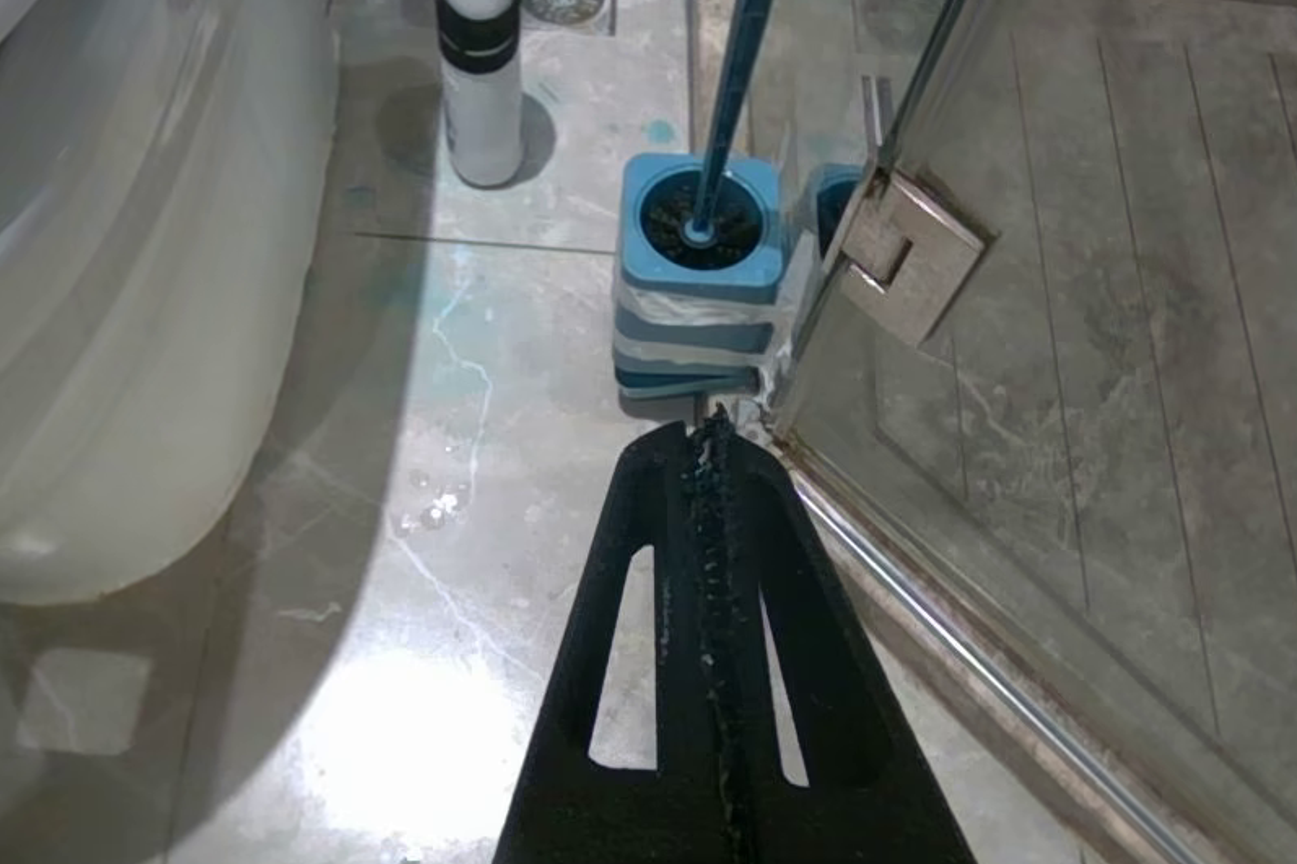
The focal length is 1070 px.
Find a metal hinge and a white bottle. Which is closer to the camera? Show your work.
Metal hinge: pixel (910, 248), depth ≈ 49.9 cm
White bottle: pixel (484, 114), depth ≈ 79.1 cm
Comparison: 49.9 < 79.1
Closer to the camera: metal hinge
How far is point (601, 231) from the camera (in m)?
0.865
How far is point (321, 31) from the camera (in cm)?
91.8
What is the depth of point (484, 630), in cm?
73.8
